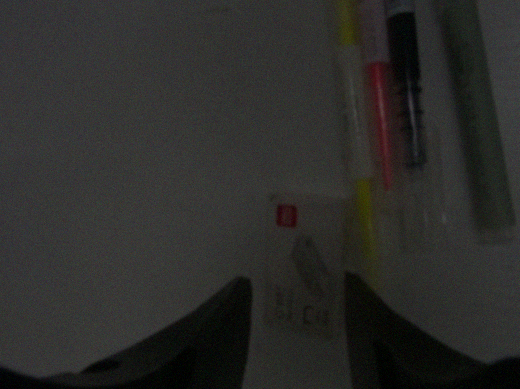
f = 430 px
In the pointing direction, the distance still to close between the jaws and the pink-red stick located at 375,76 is 2.3 inches.
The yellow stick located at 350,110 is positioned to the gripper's right.
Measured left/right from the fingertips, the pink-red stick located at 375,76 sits 1.1 inches to the right.
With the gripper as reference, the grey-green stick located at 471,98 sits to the right.
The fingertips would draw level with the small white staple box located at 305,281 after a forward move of 0.3 inches.
